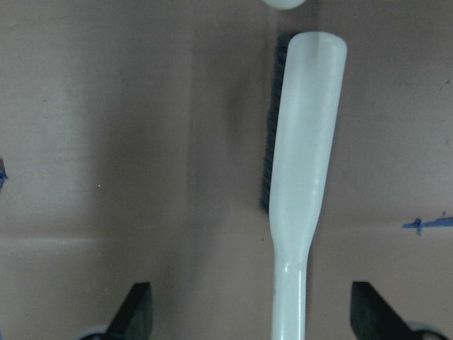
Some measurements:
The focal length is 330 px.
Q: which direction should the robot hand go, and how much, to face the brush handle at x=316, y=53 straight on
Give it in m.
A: 0.040 meters right; 0.123 meters up
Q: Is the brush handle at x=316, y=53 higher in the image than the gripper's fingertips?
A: yes
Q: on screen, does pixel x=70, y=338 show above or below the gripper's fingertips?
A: below
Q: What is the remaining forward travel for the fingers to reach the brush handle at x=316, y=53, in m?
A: 0.052 meters
